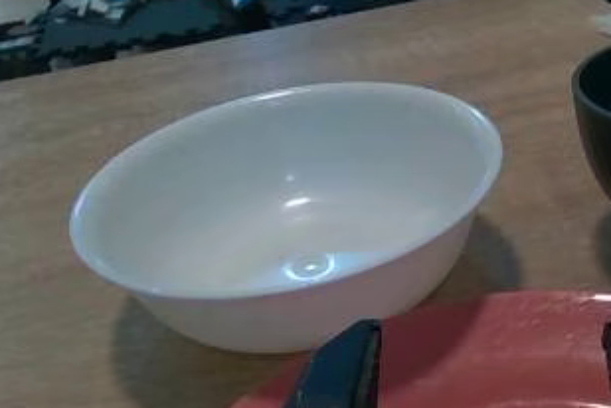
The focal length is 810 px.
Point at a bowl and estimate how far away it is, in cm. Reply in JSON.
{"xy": [287, 214], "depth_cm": 34.5}
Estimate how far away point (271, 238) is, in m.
0.336
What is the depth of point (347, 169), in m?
0.344
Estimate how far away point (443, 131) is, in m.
0.313
